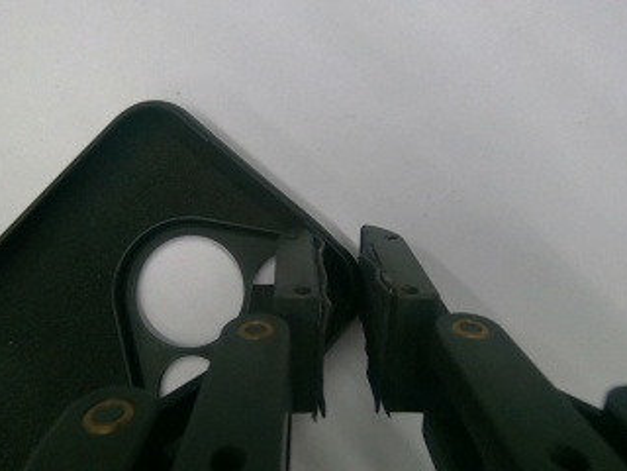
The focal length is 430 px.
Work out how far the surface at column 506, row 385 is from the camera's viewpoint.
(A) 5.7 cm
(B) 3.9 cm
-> (A) 5.7 cm
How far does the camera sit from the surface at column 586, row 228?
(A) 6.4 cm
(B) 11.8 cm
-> (B) 11.8 cm
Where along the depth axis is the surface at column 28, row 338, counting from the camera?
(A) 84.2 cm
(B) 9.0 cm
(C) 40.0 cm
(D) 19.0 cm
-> (B) 9.0 cm
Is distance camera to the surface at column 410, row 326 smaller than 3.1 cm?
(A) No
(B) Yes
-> (A) No
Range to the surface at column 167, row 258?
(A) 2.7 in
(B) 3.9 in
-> (B) 3.9 in
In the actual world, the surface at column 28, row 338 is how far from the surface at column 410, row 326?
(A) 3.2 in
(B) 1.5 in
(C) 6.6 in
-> (A) 3.2 in
